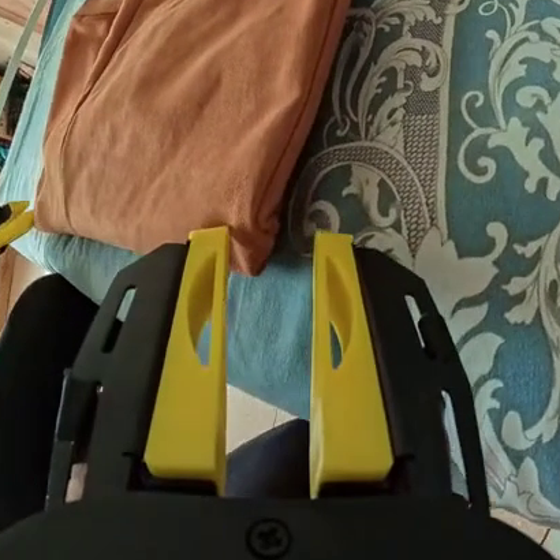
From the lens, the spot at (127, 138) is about 14.1 inches away.
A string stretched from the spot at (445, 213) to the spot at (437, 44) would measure 5.0 inches.
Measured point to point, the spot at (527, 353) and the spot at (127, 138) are 15.2 inches apart.
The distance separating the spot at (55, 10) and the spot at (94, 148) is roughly 57.7 inches.
